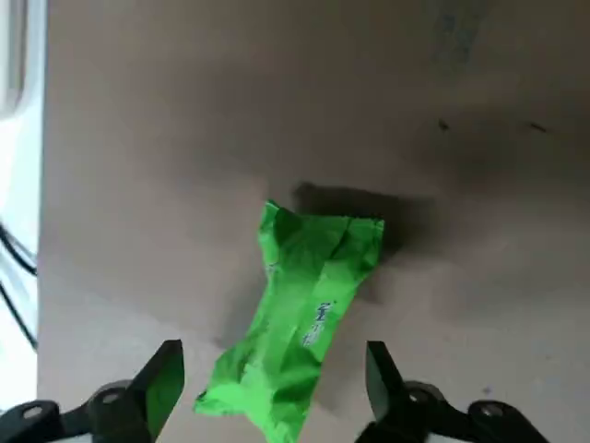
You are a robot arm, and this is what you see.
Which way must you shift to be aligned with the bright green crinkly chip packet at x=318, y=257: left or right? right
